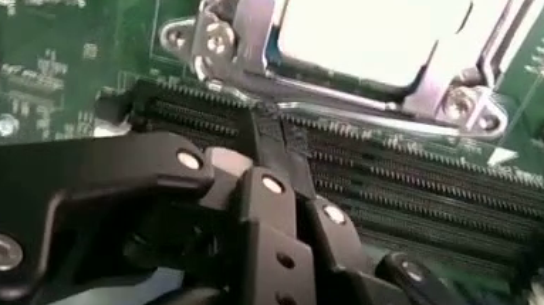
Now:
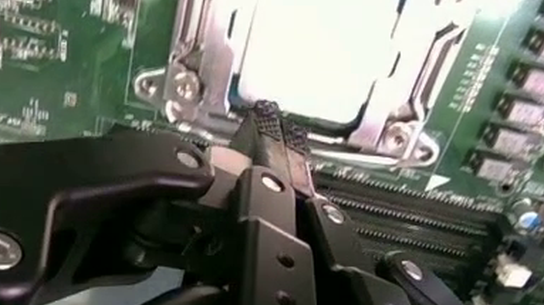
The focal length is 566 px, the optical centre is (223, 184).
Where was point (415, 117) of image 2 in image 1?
[483, 80]
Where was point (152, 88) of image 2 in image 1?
[181, 40]
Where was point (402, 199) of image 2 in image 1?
[460, 174]
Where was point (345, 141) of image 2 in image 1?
[399, 106]
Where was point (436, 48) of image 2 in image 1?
[517, 0]
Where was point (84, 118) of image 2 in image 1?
[105, 72]
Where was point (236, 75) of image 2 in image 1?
[276, 27]
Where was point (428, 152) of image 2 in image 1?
[494, 122]
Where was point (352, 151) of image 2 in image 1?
[407, 118]
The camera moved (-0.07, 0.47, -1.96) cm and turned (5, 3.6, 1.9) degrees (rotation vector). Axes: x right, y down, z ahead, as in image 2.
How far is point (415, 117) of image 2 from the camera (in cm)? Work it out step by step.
Same point in image 1: (483, 80)
Lens distortion: small
With the camera's turn undone = (483, 80) rotated by (-5, -3.6, -1.9) degrees = (436, 125)
Disparity in x = 436 − 415 = 21 px
Pixels from centre = 436 − 223 = 213 px
Depth = (focal length × move right − pixels from centre × move ahead) / disparity = (566 × (-0.07) − 213 × (-1.96)) / 21 = (-39.62 − (-417.48)) / 21 = 377.86 / 21 = 18.0 cm
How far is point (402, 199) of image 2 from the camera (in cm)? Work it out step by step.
Same point in image 1: (460, 174)
Lens distortion: small
With the camera's turn undone = (460, 174) rotated by (-5, -3.6, -1.9) degrees = (420, 216)
Disparity in x = 420 − 402 = 18 px
Pixels from centre = 420 − 223 = 197 px
Depth = (focal length × move right − pixels from centre × move ahead) / disparity = (566 × (-0.07) − 197 × (-1.96)) / 18 = (-39.62 − (-386.12)) / 18 = 346.5 / 18 = 19.2 cm
